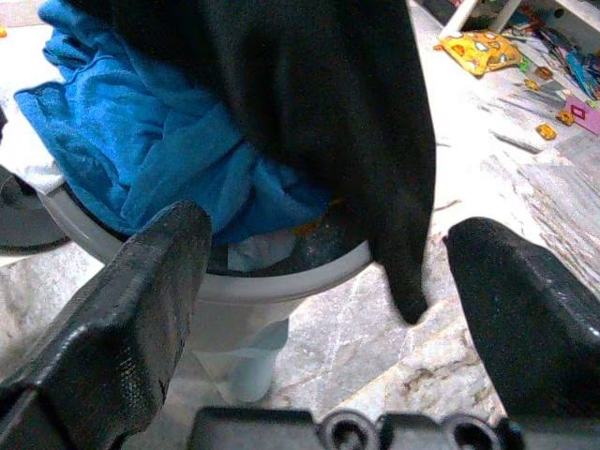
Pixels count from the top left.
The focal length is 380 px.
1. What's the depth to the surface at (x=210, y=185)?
25.6 cm.
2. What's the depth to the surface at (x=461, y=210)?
118.8 cm.
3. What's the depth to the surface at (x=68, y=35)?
27.6 cm.
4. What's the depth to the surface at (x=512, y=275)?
7.6 cm.
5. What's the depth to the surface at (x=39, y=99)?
26.7 cm.
